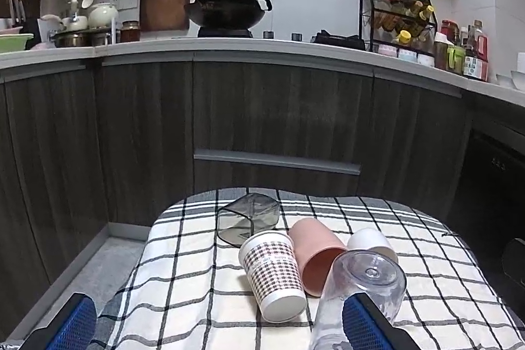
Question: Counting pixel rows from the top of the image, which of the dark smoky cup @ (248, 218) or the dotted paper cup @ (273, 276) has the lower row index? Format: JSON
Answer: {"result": "the dark smoky cup"}

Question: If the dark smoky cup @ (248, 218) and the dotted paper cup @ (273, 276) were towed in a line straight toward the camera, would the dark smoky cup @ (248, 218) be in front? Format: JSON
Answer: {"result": "no"}

